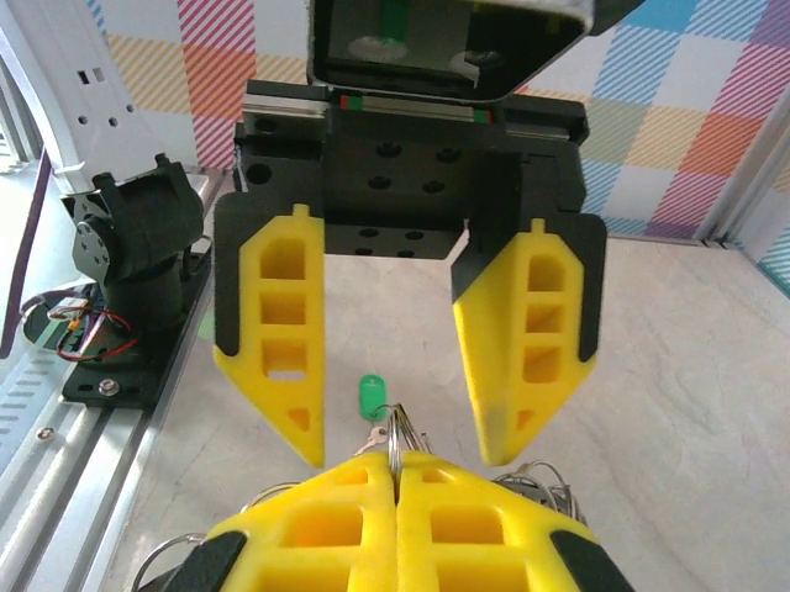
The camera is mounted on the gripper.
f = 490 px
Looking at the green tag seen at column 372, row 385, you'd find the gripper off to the right in this shot.
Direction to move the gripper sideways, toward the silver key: left.
